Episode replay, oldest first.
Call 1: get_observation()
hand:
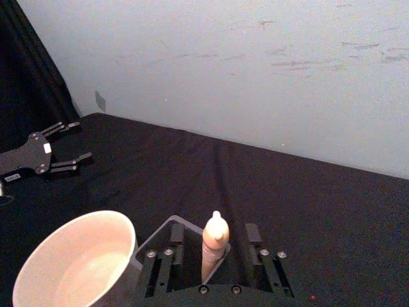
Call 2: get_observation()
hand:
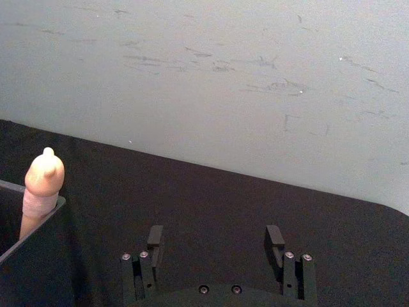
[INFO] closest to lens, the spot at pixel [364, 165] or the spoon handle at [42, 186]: the spoon handle at [42, 186]
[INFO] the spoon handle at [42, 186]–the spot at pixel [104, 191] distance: 9.1 in
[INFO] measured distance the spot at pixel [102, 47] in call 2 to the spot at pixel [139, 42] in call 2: 2.4 in
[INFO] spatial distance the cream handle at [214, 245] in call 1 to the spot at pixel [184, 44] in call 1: 16.2 in
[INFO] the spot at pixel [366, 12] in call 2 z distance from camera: 11.8 in
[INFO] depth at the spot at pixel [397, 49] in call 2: 12.2 in
